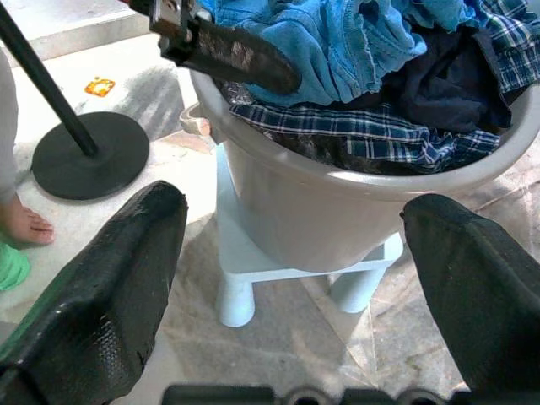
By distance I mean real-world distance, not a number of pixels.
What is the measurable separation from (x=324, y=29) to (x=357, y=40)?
0.075 feet

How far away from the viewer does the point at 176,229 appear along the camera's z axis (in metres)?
0.091

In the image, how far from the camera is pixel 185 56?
187 mm

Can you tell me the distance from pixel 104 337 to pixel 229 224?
473mm

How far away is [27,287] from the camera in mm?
737

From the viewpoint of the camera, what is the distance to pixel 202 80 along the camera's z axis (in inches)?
10.55

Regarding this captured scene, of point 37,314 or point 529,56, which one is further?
point 529,56

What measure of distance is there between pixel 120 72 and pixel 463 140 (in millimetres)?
1086

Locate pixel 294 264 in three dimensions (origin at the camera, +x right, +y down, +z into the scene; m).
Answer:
(0.034, 0.086, 0.461)

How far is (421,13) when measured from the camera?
0.767 feet

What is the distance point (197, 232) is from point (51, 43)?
0.823m

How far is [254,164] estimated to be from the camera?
273 mm

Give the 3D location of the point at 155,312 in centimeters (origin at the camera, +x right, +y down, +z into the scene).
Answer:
(-2.6, 2.6, 8.0)

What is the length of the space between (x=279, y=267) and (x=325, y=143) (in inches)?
11.16

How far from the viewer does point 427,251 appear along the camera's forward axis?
3.60 inches

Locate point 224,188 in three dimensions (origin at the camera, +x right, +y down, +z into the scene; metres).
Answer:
(-0.072, -0.020, 0.566)

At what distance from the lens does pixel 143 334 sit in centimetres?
7.4

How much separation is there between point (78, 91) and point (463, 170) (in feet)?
3.632

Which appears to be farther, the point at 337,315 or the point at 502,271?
the point at 337,315

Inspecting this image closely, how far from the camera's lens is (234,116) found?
0.249m

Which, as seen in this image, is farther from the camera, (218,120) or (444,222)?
(218,120)

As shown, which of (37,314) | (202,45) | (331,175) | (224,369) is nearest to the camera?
(37,314)

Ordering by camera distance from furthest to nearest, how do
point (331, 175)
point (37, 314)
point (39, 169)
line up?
point (39, 169), point (331, 175), point (37, 314)
